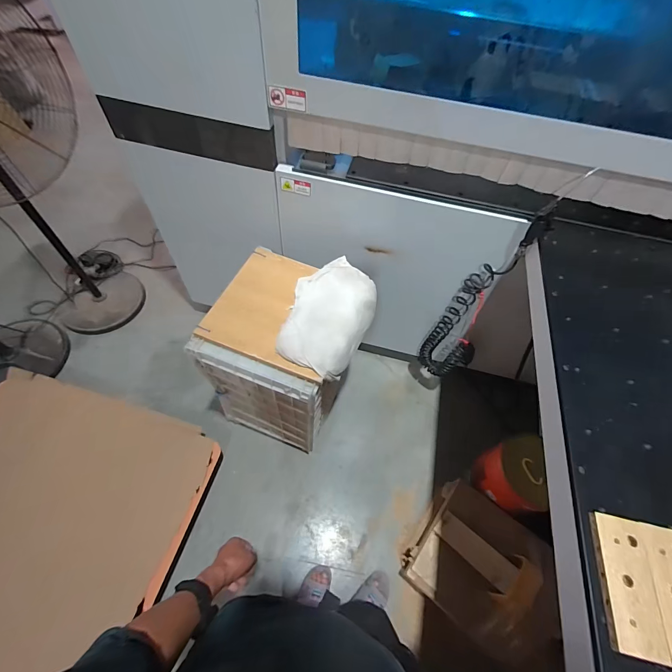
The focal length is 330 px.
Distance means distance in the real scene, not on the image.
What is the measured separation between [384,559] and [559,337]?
100.1 cm

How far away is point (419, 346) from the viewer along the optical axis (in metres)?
1.451

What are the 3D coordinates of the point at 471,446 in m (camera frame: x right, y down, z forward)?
(0.651, 0.531, 1.606)

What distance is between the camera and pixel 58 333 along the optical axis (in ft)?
5.305

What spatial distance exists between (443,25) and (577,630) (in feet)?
5.865

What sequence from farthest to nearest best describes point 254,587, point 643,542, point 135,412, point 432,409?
1. point 432,409
2. point 135,412
3. point 254,587
4. point 643,542

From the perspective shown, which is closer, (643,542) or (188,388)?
(643,542)

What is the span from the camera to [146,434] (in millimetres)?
1408

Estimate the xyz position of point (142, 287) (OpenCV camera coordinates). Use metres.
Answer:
(-1.007, -0.251, 1.737)

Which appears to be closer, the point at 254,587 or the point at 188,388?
the point at 254,587

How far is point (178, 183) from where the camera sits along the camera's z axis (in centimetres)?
121.6

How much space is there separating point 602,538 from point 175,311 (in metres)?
1.860

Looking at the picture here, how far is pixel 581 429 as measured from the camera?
603mm

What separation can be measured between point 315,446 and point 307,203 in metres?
0.937

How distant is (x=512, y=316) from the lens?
1451mm

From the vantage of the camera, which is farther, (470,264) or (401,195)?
(470,264)

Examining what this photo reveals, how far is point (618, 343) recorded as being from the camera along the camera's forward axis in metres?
0.706

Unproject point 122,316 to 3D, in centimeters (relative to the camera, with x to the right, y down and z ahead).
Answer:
(-103.1, -9.5, 161.2)

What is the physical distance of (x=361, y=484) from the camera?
1358 mm

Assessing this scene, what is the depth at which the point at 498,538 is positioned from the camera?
1.133 m

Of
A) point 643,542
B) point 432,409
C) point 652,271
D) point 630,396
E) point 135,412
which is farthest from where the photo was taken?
point 432,409

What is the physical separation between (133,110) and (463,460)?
73.64 inches

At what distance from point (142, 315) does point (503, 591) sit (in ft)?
6.153
